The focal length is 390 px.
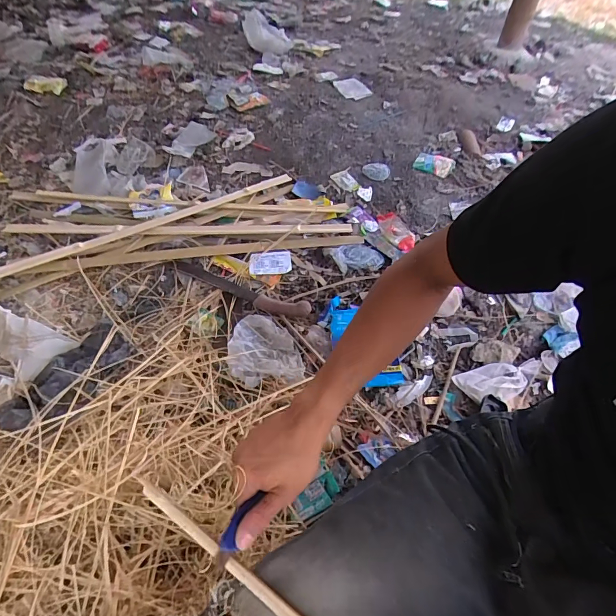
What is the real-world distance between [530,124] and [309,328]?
1275 mm

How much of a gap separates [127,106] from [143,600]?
148.0 centimetres

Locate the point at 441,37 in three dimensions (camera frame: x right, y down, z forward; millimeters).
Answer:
(712, -1440, 2055)

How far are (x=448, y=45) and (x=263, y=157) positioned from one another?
4.564 feet

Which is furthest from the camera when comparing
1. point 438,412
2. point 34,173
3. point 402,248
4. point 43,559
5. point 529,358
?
point 34,173

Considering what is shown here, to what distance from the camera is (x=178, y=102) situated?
4.534 ft

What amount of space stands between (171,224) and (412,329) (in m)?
0.810

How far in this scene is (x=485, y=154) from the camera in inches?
52.23

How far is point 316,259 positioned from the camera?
1010mm

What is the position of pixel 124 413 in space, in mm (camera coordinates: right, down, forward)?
(-310, 178, 652)

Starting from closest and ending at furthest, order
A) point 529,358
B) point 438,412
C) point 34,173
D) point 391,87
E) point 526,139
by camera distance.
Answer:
point 438,412 → point 529,358 → point 34,173 → point 526,139 → point 391,87

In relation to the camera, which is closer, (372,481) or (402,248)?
(372,481)

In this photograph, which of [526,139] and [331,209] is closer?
[331,209]

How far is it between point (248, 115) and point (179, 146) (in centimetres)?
28.2

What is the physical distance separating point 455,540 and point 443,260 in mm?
298

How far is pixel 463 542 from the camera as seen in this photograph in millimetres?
392

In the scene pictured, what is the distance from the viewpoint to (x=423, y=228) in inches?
43.44

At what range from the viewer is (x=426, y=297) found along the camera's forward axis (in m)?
0.457

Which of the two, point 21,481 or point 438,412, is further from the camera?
point 438,412

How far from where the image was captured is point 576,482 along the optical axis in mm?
364

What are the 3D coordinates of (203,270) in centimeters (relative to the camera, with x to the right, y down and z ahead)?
(-26.6, -9.5, 98.0)

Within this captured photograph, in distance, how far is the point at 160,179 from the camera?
3.951ft

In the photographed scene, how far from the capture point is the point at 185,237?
3.348 feet
